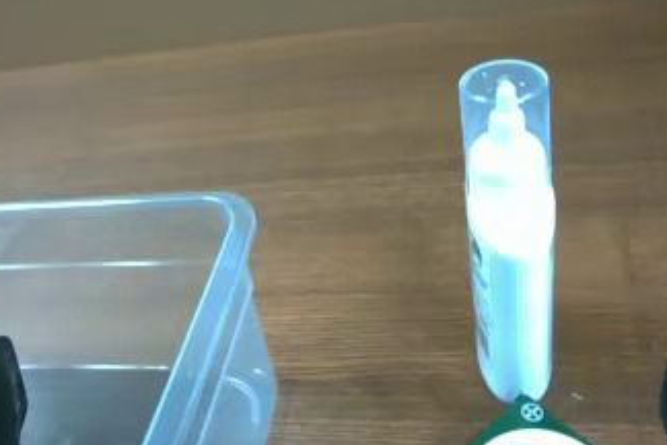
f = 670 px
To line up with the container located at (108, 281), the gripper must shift left.
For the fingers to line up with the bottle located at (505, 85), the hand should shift 4 cm to the right.
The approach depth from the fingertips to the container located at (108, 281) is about 17 cm.
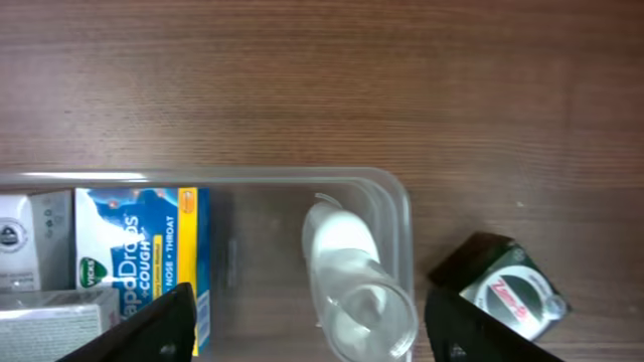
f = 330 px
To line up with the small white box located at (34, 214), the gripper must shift left.
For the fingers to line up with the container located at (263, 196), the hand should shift 4 cm to the left.
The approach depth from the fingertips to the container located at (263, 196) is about 15 cm.
